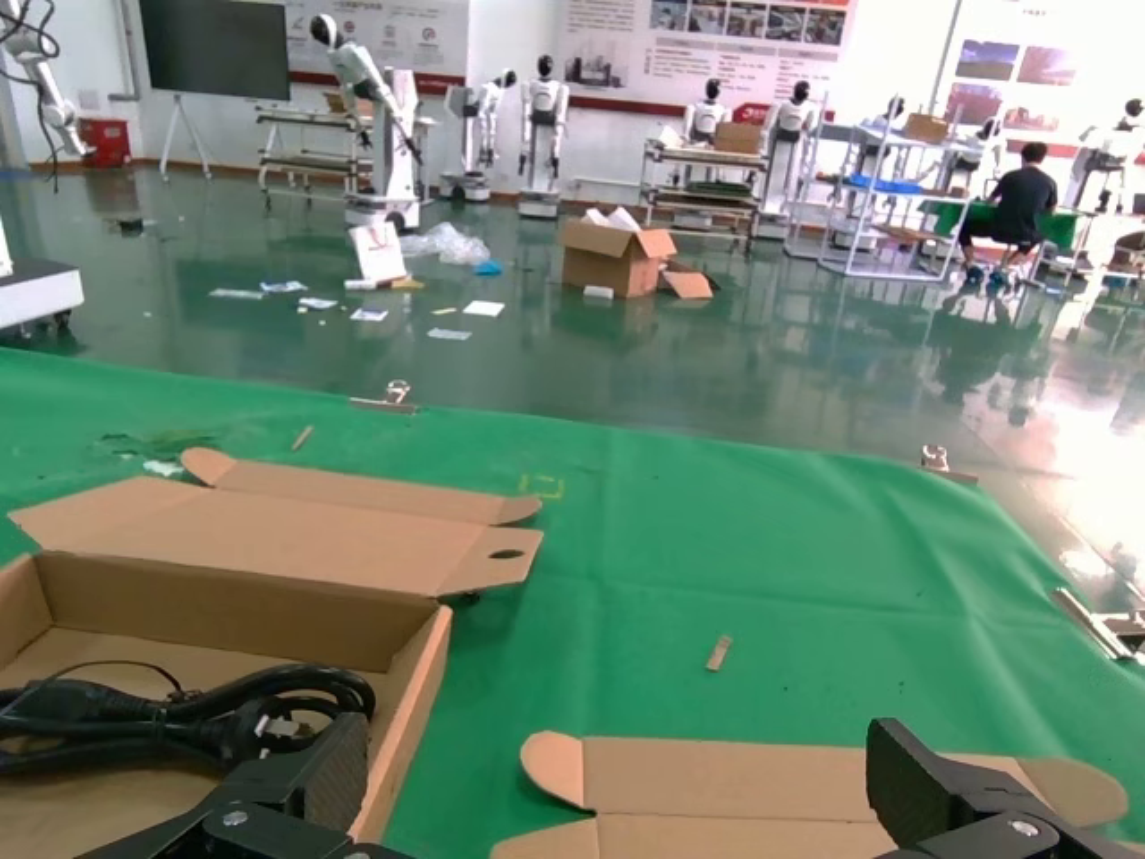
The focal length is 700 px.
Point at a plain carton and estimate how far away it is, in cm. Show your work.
Location: (610, 258)
Endpoints: (563, 255), (659, 265)
Apparent span = √((659 - 563)² + (265 - 255)²) = 97 px
Real span ≈ 59.0 cm
Distance from the camera = focal length × real span / apparent span = 700 × 59.0 / 97 = 425.8 cm
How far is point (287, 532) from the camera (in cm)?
48.1
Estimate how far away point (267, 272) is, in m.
3.94
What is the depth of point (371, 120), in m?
5.04
